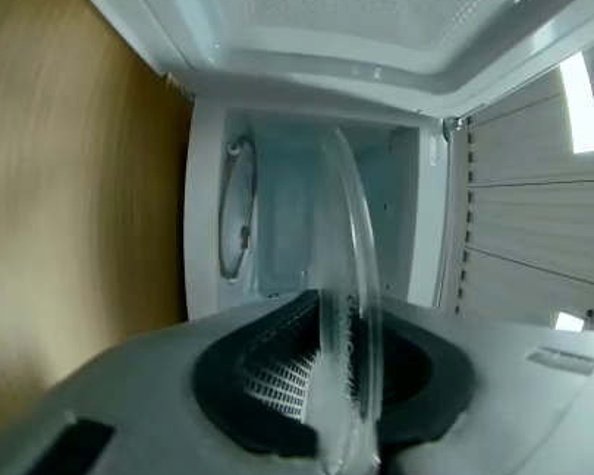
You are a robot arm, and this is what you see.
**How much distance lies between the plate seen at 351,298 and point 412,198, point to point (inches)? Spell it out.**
Five inches

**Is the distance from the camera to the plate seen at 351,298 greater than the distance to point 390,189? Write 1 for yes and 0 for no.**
0

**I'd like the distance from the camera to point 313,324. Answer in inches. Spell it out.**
Four inches

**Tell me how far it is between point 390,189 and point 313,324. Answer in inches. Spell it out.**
Seven inches

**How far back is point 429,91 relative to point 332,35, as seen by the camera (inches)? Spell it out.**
One inch

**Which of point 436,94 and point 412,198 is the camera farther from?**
Point 412,198

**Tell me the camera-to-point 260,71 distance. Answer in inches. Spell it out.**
Four inches

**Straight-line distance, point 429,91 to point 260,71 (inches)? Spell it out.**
Four inches

